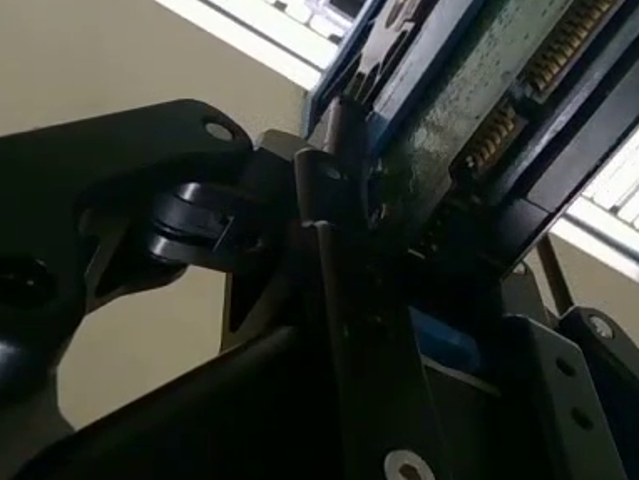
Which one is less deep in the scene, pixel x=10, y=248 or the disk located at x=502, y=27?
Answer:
pixel x=10, y=248
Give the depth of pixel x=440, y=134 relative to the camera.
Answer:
11.3 centimeters
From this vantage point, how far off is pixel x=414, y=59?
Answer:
13.0 centimeters
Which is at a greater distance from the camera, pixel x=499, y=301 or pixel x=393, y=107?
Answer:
pixel x=393, y=107
